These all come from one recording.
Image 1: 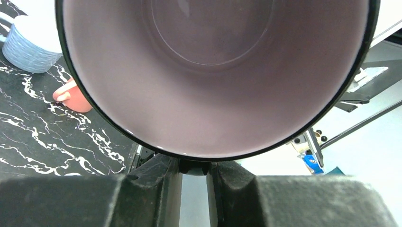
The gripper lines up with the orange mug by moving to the left.
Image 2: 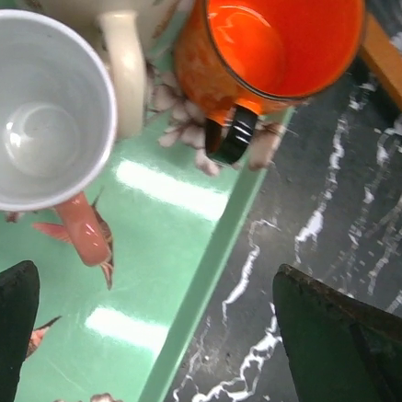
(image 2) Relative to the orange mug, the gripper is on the left.
